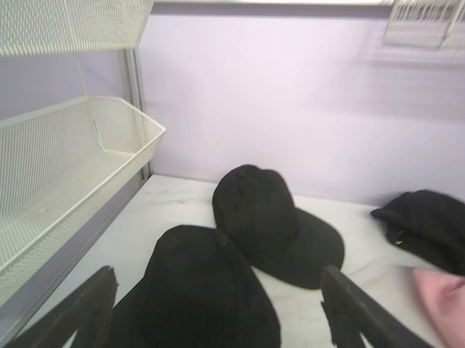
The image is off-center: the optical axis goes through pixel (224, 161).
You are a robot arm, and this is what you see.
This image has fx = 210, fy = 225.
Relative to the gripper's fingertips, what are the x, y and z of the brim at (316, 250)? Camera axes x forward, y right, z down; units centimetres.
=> (25.3, 16.1, 9.0)
